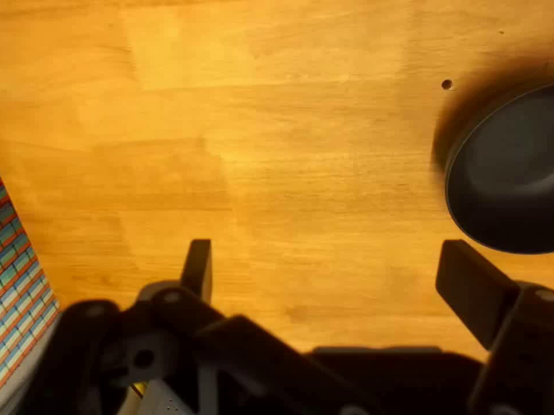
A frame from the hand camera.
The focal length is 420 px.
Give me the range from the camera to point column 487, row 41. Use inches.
15.4 in
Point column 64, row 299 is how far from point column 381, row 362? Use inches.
26.0 in
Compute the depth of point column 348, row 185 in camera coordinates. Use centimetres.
48.3 cm
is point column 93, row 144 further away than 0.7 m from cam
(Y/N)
N
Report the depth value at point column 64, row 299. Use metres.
0.640 m
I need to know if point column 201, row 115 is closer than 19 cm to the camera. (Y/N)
N
